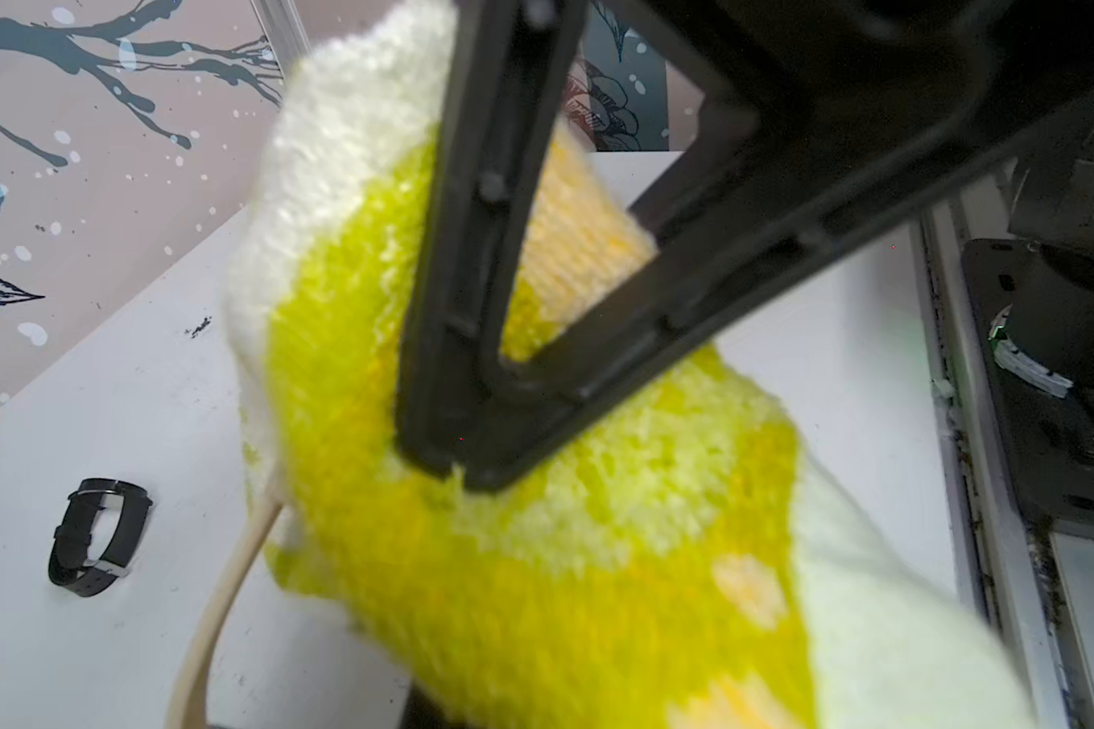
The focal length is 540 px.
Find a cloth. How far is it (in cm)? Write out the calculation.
Location: (666, 615)
Endpoints: (411, 669), (748, 380)
Apparent size = sqrt((748 - 411)^2 + (669 - 380)^2) = 444 px
Real size: about 5.3 cm
Depth = focal length * real size / apparent size = 540 * 5.3 / 444 = 6.4 cm
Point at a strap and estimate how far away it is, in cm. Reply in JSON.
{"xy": [86, 575], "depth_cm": 32.3}
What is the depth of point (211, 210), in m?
0.72
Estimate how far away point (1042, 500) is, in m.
0.24
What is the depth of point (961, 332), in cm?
32.2
